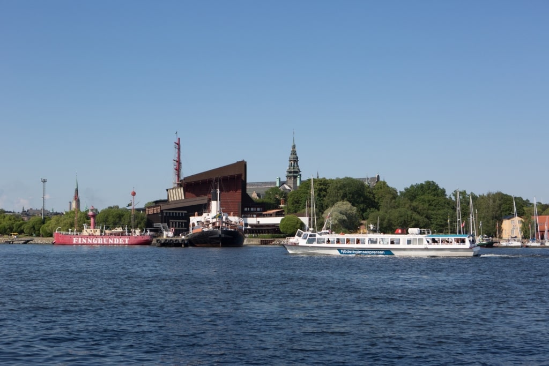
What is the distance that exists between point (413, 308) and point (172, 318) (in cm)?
1465

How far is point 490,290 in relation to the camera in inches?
1797

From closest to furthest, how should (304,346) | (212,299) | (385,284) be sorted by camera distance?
(304,346), (212,299), (385,284)

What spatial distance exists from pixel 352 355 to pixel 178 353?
733 cm

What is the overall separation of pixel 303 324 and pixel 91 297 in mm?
17710

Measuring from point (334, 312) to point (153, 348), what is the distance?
1276 centimetres

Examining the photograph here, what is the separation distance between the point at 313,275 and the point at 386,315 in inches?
906

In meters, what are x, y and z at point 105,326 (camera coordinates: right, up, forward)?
(-8.70, -7.39, 30.55)

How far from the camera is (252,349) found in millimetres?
25734

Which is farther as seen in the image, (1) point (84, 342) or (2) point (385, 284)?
(2) point (385, 284)

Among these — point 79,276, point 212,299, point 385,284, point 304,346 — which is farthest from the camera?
point 79,276

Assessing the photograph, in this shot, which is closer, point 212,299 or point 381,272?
point 212,299

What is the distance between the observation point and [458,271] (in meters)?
60.5

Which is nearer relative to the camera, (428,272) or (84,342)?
(84,342)

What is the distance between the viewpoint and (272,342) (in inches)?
1067

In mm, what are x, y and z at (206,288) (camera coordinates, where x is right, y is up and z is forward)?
(-5343, -8256, 46281)

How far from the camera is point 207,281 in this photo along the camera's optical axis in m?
51.9

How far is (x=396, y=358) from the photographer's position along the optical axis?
24172mm

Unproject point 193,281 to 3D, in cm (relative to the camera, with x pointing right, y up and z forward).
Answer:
(-709, -861, 5169)

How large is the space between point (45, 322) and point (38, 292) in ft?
45.0

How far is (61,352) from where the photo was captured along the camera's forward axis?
985 inches

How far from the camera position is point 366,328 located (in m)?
30.2

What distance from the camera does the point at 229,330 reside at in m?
29.6
